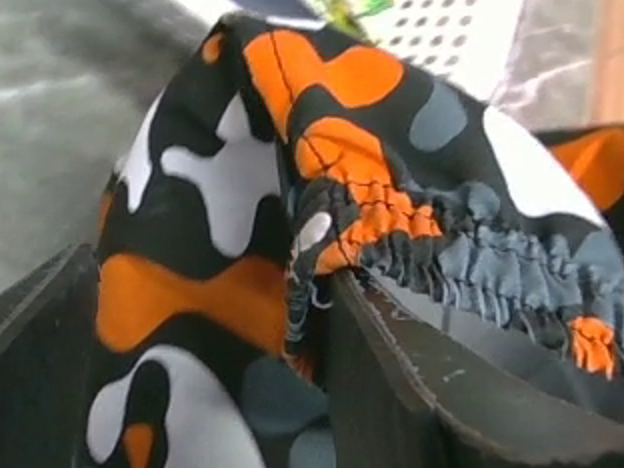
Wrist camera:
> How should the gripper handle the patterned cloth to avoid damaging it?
Grip gently and avoid snagging the stitching.
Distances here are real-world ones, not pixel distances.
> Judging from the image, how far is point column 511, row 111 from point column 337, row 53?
approx. 37.7 centimeters
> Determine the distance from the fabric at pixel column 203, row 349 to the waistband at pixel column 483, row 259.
approx. 6.3 centimeters
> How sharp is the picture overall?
Somewhat soft and slightly blurry.
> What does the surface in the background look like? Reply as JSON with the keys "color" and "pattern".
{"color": "grey", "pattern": "pale streaks, like marble"}
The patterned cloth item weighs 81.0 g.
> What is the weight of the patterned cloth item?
The patterned cloth item weighs 81.0 g.
